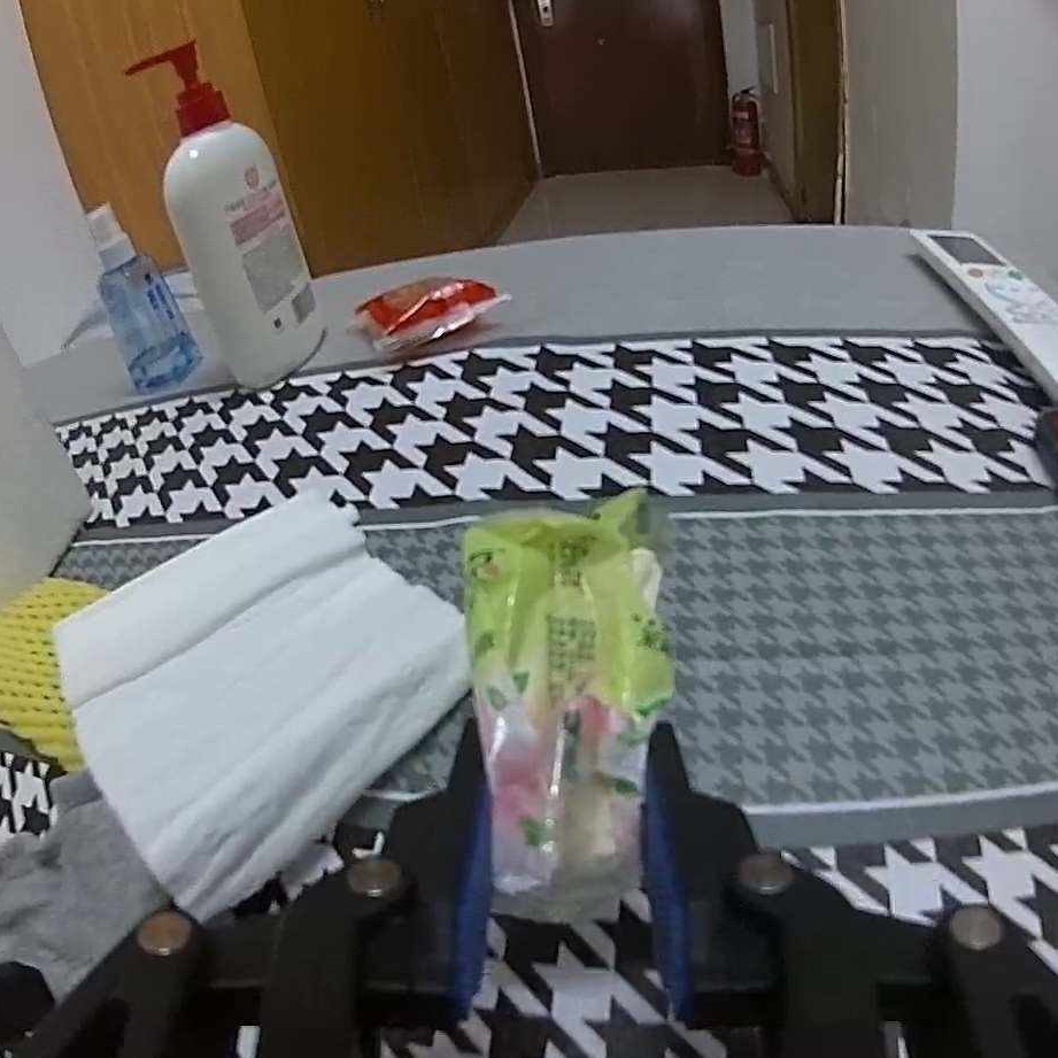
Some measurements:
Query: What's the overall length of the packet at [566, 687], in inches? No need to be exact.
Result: Approx. 3 in
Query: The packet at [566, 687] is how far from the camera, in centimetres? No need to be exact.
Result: Approx. 11 cm
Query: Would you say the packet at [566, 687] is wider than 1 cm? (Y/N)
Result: Y
